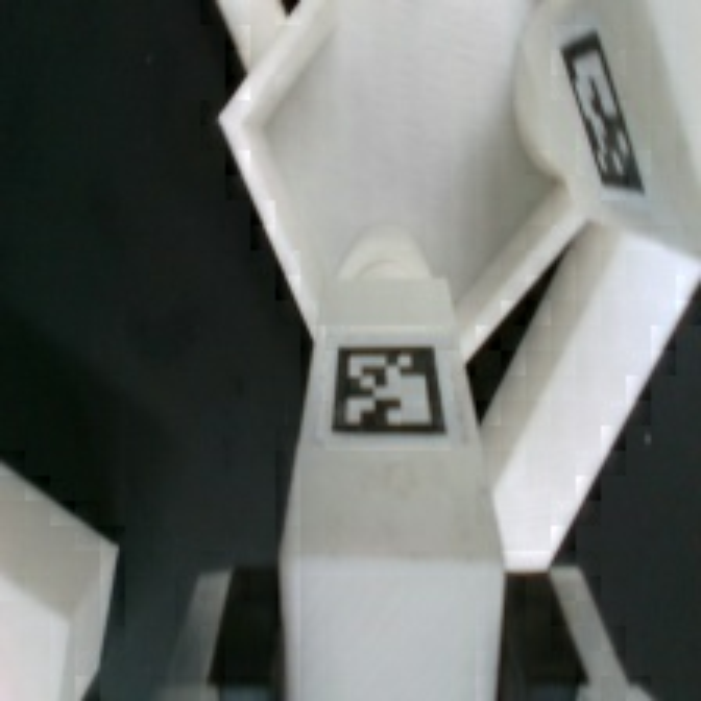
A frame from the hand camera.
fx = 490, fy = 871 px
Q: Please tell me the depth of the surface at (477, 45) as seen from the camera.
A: 6 in, roughly.
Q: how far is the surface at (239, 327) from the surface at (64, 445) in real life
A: roughly 3 in
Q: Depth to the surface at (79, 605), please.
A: It's 6 in away.
